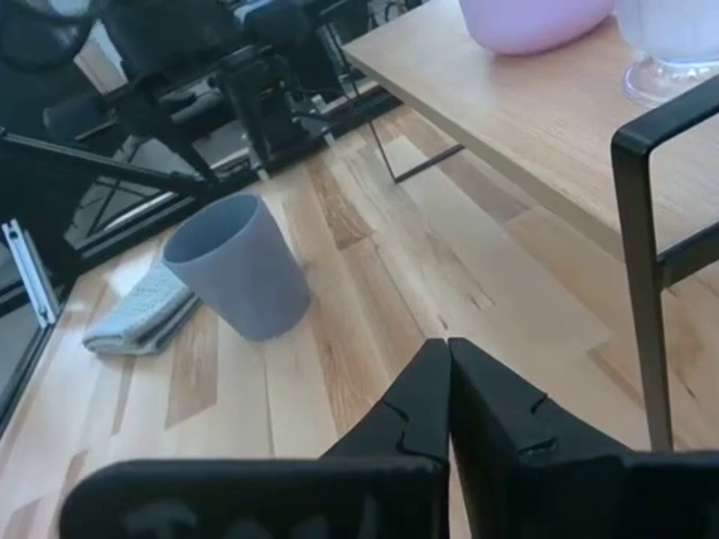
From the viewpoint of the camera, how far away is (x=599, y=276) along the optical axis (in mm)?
308

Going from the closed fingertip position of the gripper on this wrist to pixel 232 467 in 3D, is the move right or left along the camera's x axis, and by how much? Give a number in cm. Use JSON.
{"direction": "left", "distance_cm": 2.8}

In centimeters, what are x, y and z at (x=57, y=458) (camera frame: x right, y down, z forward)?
(-24.8, 15.7, 41.6)

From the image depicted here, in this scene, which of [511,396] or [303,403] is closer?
[511,396]

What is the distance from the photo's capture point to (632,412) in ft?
0.761

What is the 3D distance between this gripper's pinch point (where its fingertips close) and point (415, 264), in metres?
0.299

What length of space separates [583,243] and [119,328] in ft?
1.404

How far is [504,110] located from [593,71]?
0.134ft

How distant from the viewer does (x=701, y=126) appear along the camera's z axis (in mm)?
141

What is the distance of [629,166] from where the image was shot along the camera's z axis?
0.101 m

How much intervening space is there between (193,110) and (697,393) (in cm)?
100.4

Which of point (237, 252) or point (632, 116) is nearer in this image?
point (632, 116)

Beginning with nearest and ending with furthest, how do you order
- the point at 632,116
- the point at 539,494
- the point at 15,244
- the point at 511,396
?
1. the point at 539,494
2. the point at 511,396
3. the point at 632,116
4. the point at 15,244

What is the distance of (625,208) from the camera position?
0.111 m

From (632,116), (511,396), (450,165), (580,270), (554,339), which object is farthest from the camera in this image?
(450,165)

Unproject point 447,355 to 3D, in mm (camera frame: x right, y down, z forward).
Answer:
(17, 17, 92)

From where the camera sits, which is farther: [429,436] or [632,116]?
[632,116]

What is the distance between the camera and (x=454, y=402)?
85 millimetres

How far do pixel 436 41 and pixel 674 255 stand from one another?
263mm

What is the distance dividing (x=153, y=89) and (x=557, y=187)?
29.6cm

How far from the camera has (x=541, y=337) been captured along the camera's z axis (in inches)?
11.49

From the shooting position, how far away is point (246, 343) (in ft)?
1.391

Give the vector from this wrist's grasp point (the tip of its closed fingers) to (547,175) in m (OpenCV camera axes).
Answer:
(0.044, -0.051, 0.050)

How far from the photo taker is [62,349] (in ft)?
1.872

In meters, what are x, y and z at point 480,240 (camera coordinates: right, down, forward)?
(0.099, -0.024, 0.390)

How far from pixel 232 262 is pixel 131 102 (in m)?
0.125

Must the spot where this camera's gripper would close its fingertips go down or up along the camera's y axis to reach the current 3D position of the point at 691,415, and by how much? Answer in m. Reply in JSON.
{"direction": "down", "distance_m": 0.050}
